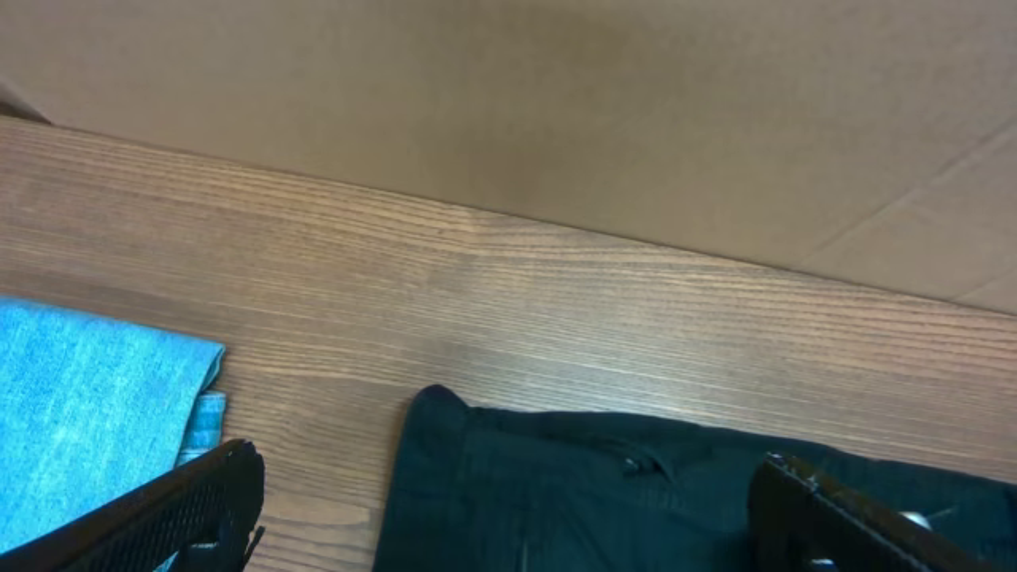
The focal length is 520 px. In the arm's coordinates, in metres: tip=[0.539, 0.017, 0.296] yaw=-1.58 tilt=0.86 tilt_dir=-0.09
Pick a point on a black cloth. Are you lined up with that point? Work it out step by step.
Black cloth: pixel (531, 491)
Spot straight below the gripper: (467, 497)
Offset right in the picture ≈ 0.046 m
Offset up in the picture ≈ 0.004 m
Picture right, in the arm's axes = (cos(yaw), sin(yaw)) = (cos(-1.58), sin(-1.58)) = (-0.009, -1.000)
Picture up, in the arm's axes = (-sin(yaw), cos(yaw)) = (1.000, -0.009)
Move = offset right * picture right + offset up * picture up = 0.046 * (-0.009, -1.000) + 0.004 * (1.000, -0.009) = (0.004, -0.046) m
New position = tip + move = (0.539, 0.017) + (0.004, -0.046) = (0.543, -0.029) m
Distance to move = sqrt(0.004^2 + (-0.046)^2) = 0.046 m
Lined up (within 0.02 m)? 0.046 >= 0.02, so no
